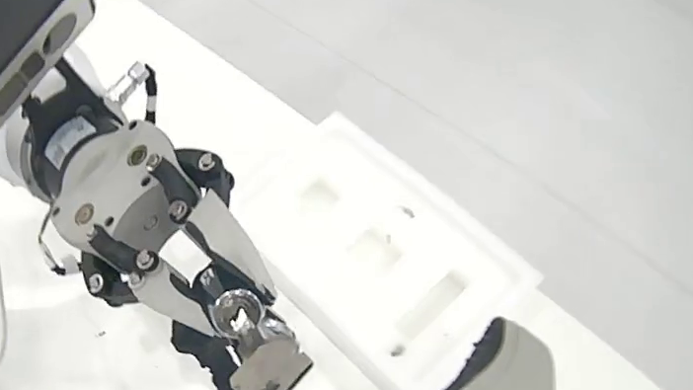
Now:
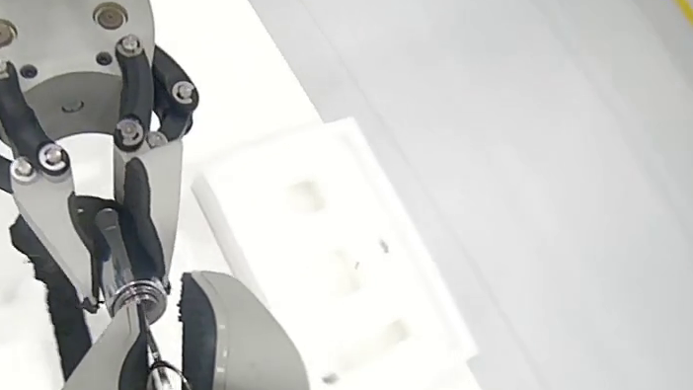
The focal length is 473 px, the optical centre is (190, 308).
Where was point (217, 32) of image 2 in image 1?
[197, 87]
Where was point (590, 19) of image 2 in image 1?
out of view
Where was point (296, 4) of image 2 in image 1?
[277, 25]
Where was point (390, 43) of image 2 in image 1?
[379, 21]
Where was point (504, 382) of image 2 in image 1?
[631, 301]
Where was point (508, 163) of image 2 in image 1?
[546, 80]
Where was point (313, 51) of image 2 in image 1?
[307, 59]
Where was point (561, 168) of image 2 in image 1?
[605, 63]
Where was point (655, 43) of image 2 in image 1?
out of view
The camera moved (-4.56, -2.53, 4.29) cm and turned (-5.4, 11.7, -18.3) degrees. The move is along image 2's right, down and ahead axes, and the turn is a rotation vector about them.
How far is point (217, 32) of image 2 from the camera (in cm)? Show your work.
In image 1: (197, 87)
Lens distortion: small
With the camera's turn undone = (197, 87) rotated by (5.4, -11.7, 18.3) degrees = (180, 29)
Parallax in x = 180 − 217 = -37 px
Pixels from centre = 180 − 190 = -10 px
Depth = (focal length × move right − pixels from centre × move ahead) / parallax = (473 × (-4.56) − (-10) × 4.29) / (-37) = (-2156.88 − (-42.9)) / (-37) = -2113.98 / (-37) = 57.1 cm
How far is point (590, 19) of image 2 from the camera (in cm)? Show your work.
In image 1: out of view, so can't triangulate
Estimated depth ≈ 157.3 cm
